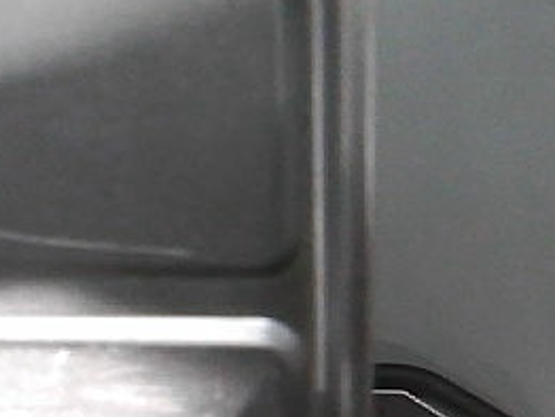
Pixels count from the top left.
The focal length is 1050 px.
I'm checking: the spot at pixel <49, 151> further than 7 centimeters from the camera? Yep.
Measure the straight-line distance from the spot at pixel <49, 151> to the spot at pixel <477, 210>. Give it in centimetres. 81.8
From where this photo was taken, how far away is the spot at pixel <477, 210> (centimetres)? 92.3
